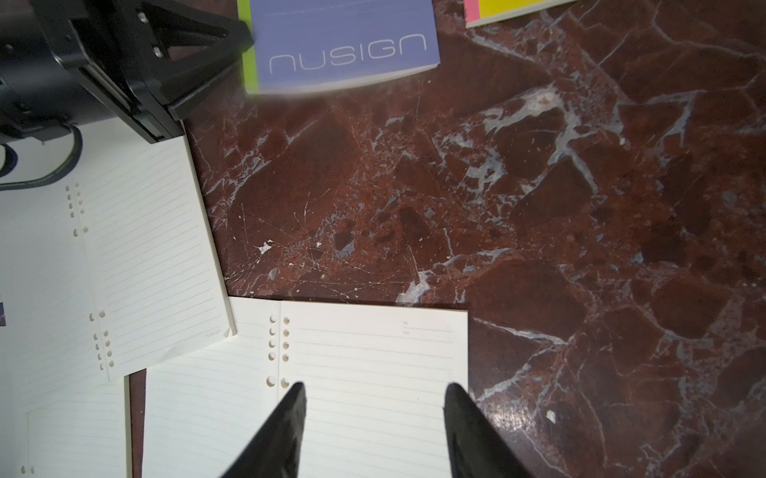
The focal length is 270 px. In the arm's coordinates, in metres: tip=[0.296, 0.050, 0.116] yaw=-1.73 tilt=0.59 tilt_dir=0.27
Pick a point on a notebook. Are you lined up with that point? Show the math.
Notebook: pixel (325, 45)
Spot straight below the gripper: (414, 324)
Gap right in the picture ≈ -0.068 m
Gap up in the picture ≈ 0.200 m
Picture right, in the arm's axes = (cos(yaw), sin(yaw)) = (cos(-1.73), sin(-1.73)) = (-0.159, -0.987)
Picture up, in the arm's axes = (-sin(yaw), cos(yaw)) = (0.987, -0.159)
Move = gap right × picture right + gap up × picture up = -0.068 × (-0.159, -0.987) + 0.200 × (0.987, -0.159) = (0.208, 0.035) m
Goal = tip + move = (0.296, 0.050) + (0.208, 0.035) = (0.504, 0.085) m
Length of the move = √(0.208² + 0.035²) = 0.211 m
Lined up (within 0.02 m)? 0.211 ≥ 0.02, so no
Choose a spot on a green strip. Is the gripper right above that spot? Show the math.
Green strip: pixel (253, 87)
Spot straight below the gripper: (414, 324)
Gap right in the picture ≈ -0.120 m
Gap up in the picture ≈ 0.168 m
Picture right, in the arm's axes = (cos(yaw), sin(yaw)) = (cos(-1.73), sin(-1.73)) = (-0.159, -0.987)
Picture up, in the arm's axes = (-sin(yaw), cos(yaw)) = (0.987, -0.159)
Move = gap right × picture right + gap up × picture up = -0.120 × (-0.159, -0.987) + 0.168 × (0.987, -0.159) = (0.185, 0.092) m
Goal = tip + move = (0.296, 0.050) + (0.185, 0.092) = (0.481, 0.142) m
Length of the move = √(0.185² + 0.092²) = 0.207 m
Lined up (within 0.02 m)? 0.207 ≥ 0.02, so no
